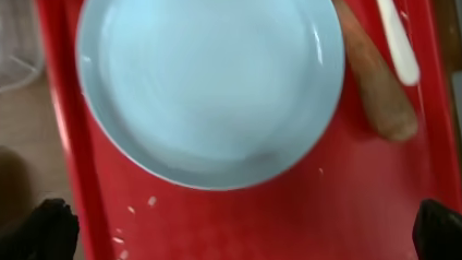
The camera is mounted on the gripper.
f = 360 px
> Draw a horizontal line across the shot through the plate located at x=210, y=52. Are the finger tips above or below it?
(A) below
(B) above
(A) below
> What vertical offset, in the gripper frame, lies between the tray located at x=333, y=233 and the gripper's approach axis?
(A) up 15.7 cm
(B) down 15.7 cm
(B) down 15.7 cm
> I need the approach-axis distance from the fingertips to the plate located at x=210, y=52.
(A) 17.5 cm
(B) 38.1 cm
(A) 17.5 cm
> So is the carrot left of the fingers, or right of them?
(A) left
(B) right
(B) right
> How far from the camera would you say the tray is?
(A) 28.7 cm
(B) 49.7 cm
(A) 28.7 cm
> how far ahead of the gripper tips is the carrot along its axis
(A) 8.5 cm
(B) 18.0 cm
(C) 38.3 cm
(B) 18.0 cm
